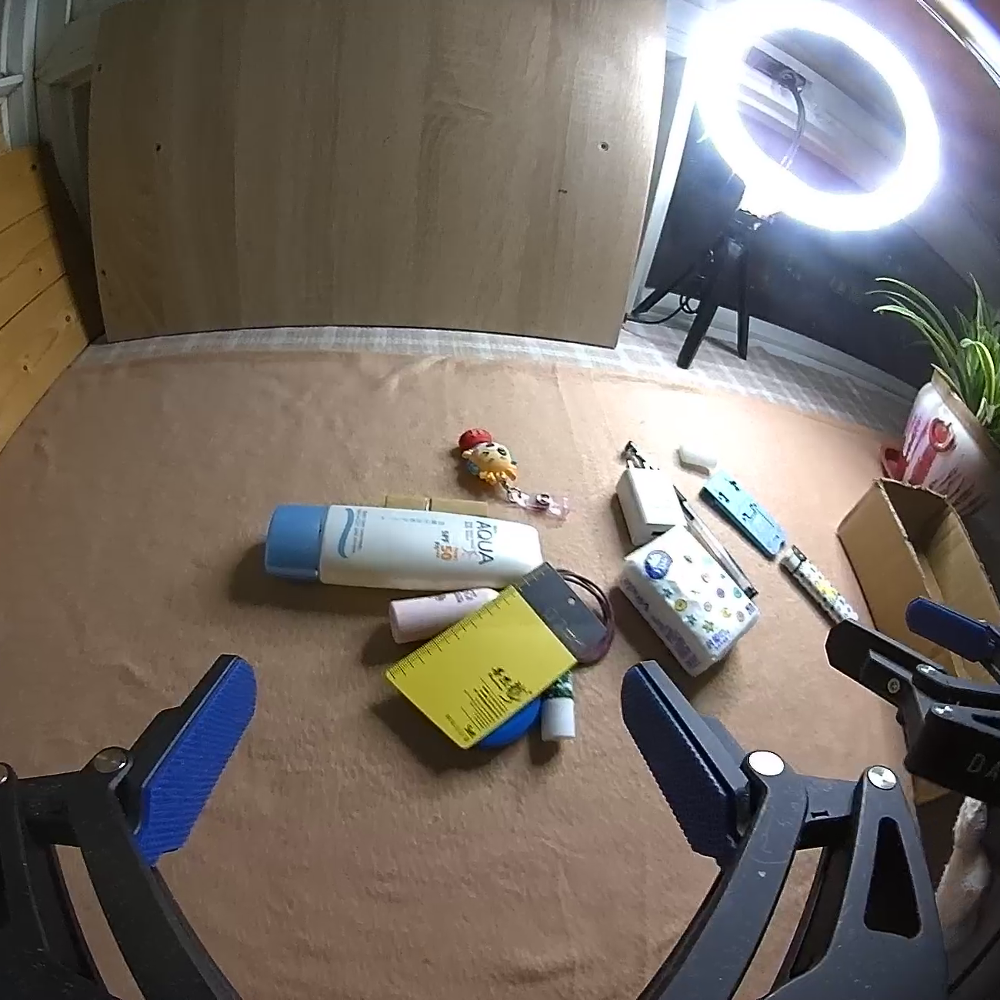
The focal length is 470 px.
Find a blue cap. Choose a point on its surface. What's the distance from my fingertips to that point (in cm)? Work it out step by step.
Where the fingertips would meet: pixel (436, 645), depth ≈ 13.1 cm
Blue cap: pixel (295, 541), depth ≈ 23.1 cm
Ahead = object depth − fingertip depth = 23.1 − 13.1 = 10.0 cm
Right of the fingertips ≈ -7.1 cm
Down from the fingertips ≈ -2.5 cm
Straight-line distance = √(ahead² + right² + down²) = √(10.0² + (-7.1)² + (-2.5)²) = 12.5 cm
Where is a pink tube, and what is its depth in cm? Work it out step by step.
Position in the image: (436, 615)
Edges: (389, 623), (479, 610)
Apparent size = √((479 − 389)² + (623 − 610)²) = 91 px
Actual size ≈ 4.4 cm
Distance = focal length × actual size ÷ apparent size = 470 × 4.4 ÷ 91 = 22.7 cm
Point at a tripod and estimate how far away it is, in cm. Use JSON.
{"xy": [730, 272], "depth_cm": 38.0}
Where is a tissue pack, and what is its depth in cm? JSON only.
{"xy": [689, 597], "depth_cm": 22.4}
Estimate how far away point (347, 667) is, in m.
0.220
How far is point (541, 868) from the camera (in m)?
0.163
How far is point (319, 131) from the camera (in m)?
0.299
